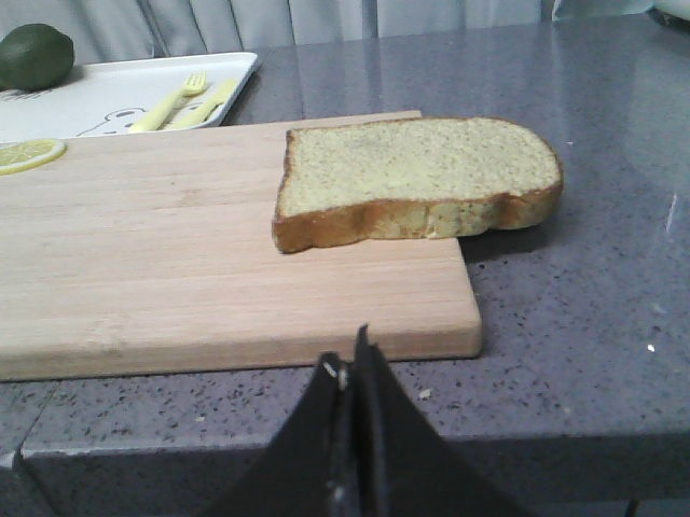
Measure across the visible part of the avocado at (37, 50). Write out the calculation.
Actual span ≈ 7.0 cm
Opposite edges: (37, 24), (37, 89)
Span in pixels = 89 - 24 = 65 px
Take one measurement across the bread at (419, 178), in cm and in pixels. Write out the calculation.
Actual span ≈ 14.1 cm
Opposite edges: (278, 192), (559, 165)
Span in pixels = √((559 - 278)² + (192 - 165)²) = 282 px
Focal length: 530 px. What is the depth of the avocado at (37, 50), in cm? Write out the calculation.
Distance = focal length · actual span / span in pixels = 530 · 7.0 / 65 = 57.1 cm
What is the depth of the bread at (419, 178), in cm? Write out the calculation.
Distance = focal length · actual span / span in pixels = 530 · 14.1 / 282 = 26.5 cm
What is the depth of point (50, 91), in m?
0.597
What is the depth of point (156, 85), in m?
0.581
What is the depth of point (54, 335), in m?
0.211
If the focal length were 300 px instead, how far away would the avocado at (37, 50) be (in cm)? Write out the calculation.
Distance = focal length · actual span / span in pixels = 300 · 7.0 / 65 = 32.3 cm
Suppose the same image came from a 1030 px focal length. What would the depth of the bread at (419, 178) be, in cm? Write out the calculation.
Distance = focal length · actual span / span in pixels = 1030 · 14.1 / 282 = 51.5 cm
